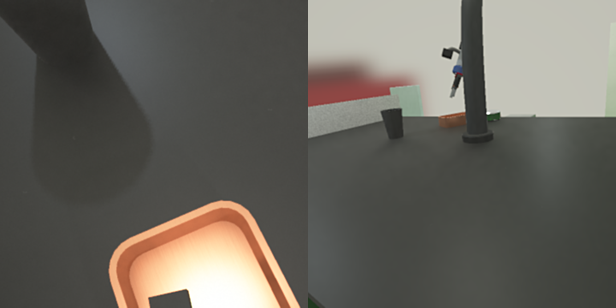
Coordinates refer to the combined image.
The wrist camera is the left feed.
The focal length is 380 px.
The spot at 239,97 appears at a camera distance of 27.6 cm.
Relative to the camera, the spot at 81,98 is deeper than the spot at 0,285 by 4.6 cm.
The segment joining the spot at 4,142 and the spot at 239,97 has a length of 18.0 cm.
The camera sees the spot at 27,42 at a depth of 28.2 cm.
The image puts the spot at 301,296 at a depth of 22.0 cm.
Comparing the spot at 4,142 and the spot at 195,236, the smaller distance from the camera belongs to the spot at 195,236.
